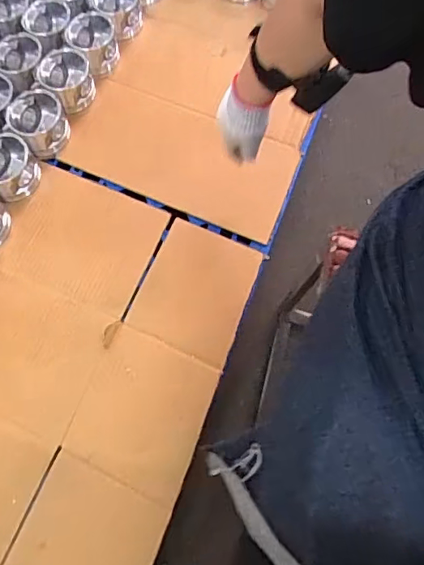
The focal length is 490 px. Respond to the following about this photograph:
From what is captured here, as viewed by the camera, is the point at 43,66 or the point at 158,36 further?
the point at 158,36

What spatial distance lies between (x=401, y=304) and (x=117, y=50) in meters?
0.751

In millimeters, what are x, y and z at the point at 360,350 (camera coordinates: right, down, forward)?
(118, 49, 429)

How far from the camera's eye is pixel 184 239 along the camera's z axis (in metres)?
0.821

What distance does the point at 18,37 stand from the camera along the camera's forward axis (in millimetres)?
826

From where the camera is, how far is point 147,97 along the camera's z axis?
0.905 metres

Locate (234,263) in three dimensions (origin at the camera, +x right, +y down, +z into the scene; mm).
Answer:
(34, -38, 821)

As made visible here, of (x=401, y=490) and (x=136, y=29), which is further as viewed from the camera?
(x=136, y=29)

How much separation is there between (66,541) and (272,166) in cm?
65.4

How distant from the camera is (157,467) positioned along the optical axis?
741 mm

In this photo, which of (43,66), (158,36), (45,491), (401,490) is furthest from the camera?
(158,36)

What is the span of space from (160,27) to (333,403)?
2.704 feet

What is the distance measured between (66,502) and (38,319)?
25.2 centimetres

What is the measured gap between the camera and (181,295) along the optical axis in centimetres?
79.9

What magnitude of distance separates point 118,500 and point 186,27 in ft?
2.771

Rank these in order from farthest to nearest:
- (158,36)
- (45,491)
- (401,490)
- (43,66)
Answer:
(158,36)
(43,66)
(45,491)
(401,490)

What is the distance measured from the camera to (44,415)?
755mm

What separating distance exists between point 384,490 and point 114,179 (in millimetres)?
648

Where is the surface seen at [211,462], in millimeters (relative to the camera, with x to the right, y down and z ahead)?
(-4, 163, 517)

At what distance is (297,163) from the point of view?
896 millimetres

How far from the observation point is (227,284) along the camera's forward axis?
2.661 feet

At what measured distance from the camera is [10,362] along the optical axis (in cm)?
77.4

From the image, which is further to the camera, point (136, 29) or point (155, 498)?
point (136, 29)
